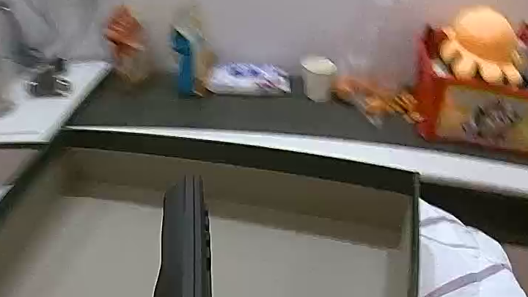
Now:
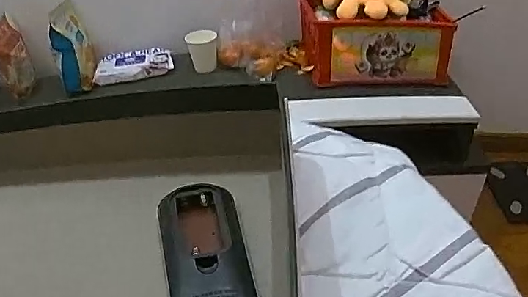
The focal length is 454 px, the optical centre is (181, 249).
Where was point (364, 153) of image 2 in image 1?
[471, 246]
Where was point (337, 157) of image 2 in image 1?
[448, 246]
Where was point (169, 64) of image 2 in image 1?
[283, 86]
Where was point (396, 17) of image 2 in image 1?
[509, 84]
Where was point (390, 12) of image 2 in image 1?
[504, 78]
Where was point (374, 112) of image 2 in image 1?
[472, 177]
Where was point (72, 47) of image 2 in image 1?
[190, 48]
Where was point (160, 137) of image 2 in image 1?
[297, 195]
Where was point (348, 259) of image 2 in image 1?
out of view
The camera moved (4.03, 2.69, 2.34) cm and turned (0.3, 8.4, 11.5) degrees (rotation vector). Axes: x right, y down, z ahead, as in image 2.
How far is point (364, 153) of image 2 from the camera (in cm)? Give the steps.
Same point in image 1: (471, 246)
Lens distortion: too large to triangulate
Estimated depth ≈ 29.1 cm
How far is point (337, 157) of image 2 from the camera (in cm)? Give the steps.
Same point in image 1: (448, 246)
Lens distortion: too large to triangulate
Estimated depth ≈ 28.9 cm
